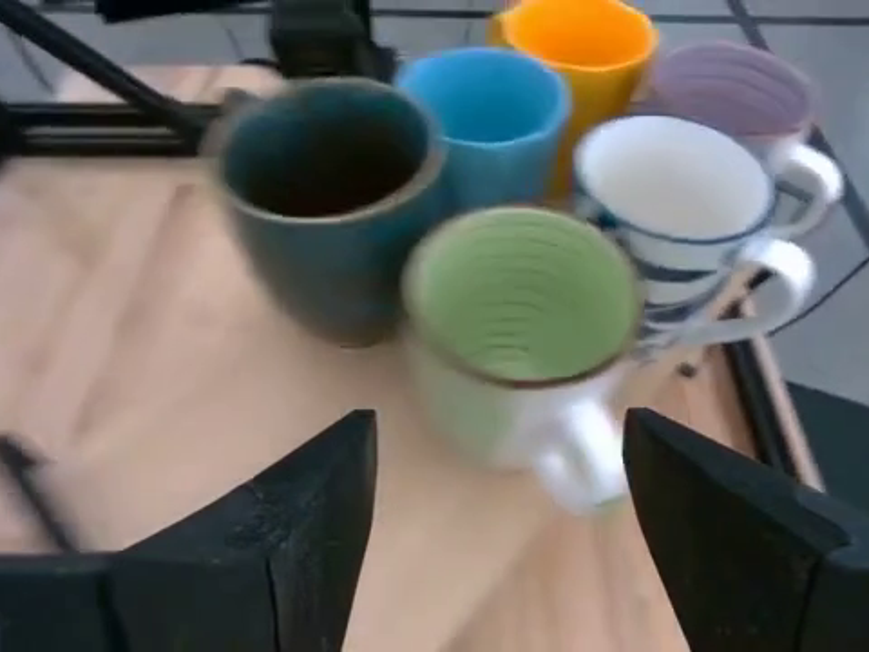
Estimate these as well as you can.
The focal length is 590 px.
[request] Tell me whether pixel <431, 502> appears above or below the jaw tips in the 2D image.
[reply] In the 2D image, pixel <431, 502> is below the jaw tips.
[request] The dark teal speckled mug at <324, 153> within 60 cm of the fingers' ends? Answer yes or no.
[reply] Yes
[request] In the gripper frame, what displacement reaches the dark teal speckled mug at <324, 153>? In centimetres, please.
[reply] In the end effector's own frame, reaching the dark teal speckled mug at <324, 153> takes a move of 7.3 cm left, 3.6 cm up and 20.8 cm forward.
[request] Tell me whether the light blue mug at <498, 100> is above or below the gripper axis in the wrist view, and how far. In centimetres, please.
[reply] Jog 6.1 cm up.
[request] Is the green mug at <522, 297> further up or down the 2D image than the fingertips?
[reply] The green mug at <522, 297> is further up in the 2D image.
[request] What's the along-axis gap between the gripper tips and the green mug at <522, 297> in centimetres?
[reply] About 14.0 cm along the axis.
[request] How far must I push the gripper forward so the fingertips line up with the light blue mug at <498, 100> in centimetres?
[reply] The light blue mug at <498, 100> is 26.4 cm ahead.
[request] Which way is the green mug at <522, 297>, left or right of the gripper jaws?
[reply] Should be right.
